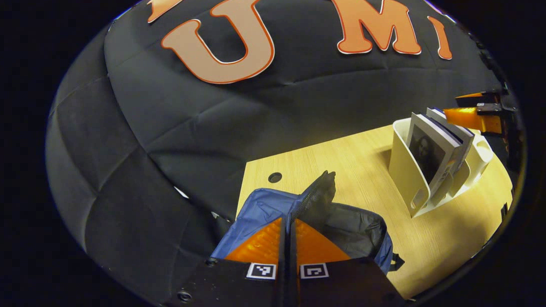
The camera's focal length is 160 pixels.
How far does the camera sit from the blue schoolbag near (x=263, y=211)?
391 millimeters
